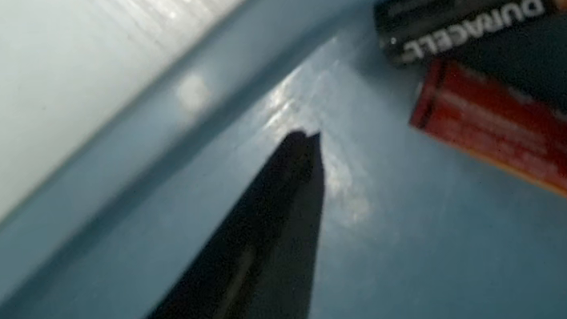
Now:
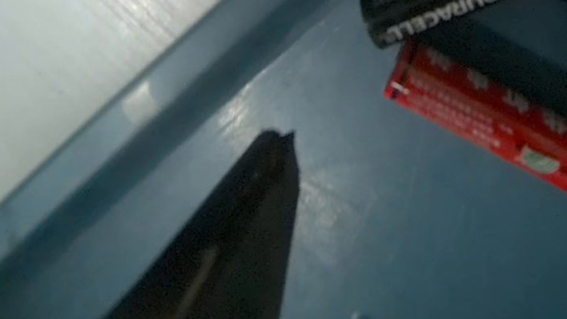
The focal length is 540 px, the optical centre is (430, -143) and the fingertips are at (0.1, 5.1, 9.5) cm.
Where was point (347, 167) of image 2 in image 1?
[365, 202]
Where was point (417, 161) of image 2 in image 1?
[447, 196]
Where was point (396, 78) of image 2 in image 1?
[421, 104]
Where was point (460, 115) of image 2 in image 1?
[497, 142]
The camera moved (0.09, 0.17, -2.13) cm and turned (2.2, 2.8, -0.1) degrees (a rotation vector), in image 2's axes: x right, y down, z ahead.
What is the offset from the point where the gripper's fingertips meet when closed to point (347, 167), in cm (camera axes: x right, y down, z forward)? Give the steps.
Match in image 1: (365, 202)
Lens distortion: small
Corrected for the turn = (365, 202) rotated by (-2.2, -2.8, 0.1) degrees = (335, 234)
Shift in y = 234 - 167 = 67 px
Pixels from centre = 234 - (-143) = 377 px
Depth = (focal length * move down - pixels from centre * move ahead) / shift = (540 * 0.17 - 377 * (-2.13)) / 67 = (91.8 - (-803.01)) / 67 = 894.81 / 67 = 13.4 cm
Right of the camera ≈ -2.1 cm
Down from the camera ≈ 7.2 cm
From the fingertips = (right, down, depth) - fingertips = (-2.1, 7.2, 13.4) - (0.1, 5.1, 9.5) = (-2.2, 2.1, 3.9) cm
Is that point where the fingertips would close? no
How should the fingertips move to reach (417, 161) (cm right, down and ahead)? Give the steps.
Match in image 1: (447, 196)
Lens distortion: small
Corrected for the turn = (447, 196) rotated by (-2.2, -2.8, 0.1) degrees = (420, 226)
Shift in y = 226 - 161 = 65 px
Pixels from centre = 226 - (-143) = 369 px
Depth = (focal length * move down - pixels from centre * move ahead) / shift = (540 * 0.17 - 369 * (-2.13)) / 65 = (91.8 - (-785.97)) / 65 = 877.77 / 65 = 13.5 cm
Right of the camera ≈ -0.3 cm
Down from the camera ≈ 7.1 cm
From the fingertips = (right, down, depth) - fingertips = (-0.3, 7.1, 13.5) - (0.1, 5.1, 9.5) = (-0.4, 2.0, 4.0) cm
Is that point where the fingertips would close? no
